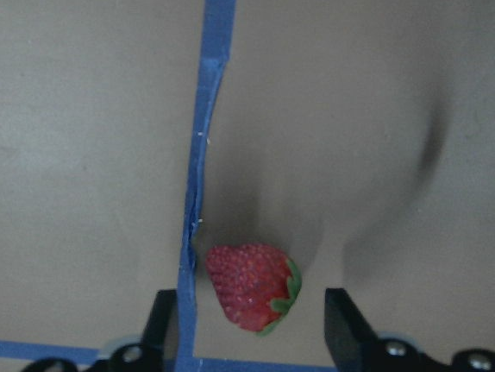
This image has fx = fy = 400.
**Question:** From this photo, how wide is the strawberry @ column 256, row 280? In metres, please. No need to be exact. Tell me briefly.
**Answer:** The strawberry @ column 256, row 280: about 0.03 m.

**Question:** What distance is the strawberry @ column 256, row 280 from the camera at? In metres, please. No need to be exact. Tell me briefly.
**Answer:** Close to 0.14 m.

